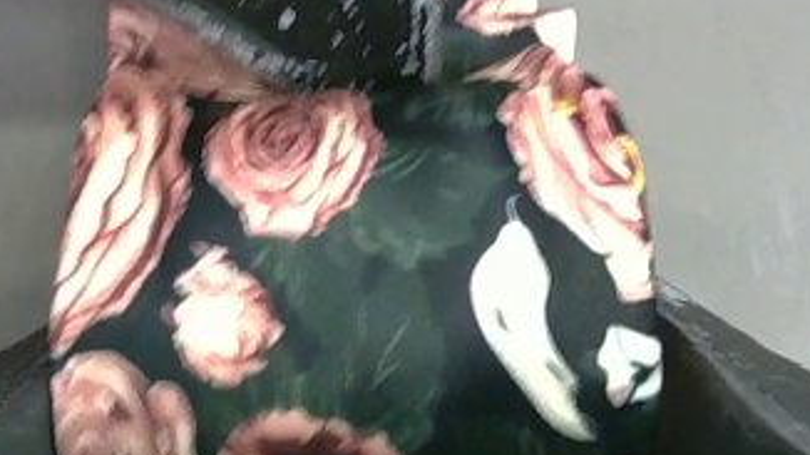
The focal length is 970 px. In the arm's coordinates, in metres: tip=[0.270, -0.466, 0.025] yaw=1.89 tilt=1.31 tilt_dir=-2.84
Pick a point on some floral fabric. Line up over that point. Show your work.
Floral fabric: pixel (336, 302)
Where the gripper would land: (386, 298)
Gap right in the image ≈ -0.007 m
Gap up in the image ≈ -0.012 m
Image right, in the arm's axes = (cos(yaw), sin(yaw)) = (cos(1.89), sin(1.89)) = (-0.314, 0.949)
Image up, in the arm's axes = (-sin(yaw), cos(yaw)) = (-0.949, -0.314)
Move = gap right * image right + gap up * image up = -0.007 * (-0.314, 0.949) + (-0.012) * (-0.949, -0.314) = (0.014, -0.003) m
New position = tip + move = (0.270, -0.466) + (0.014, -0.003) = (0.284, -0.469) m
Distance to move = sqrt(0.014^2 + (-0.003)^2) = 0.014 m
Already lined up (within 0.02 m)? 0.014 < 0.02, so yes
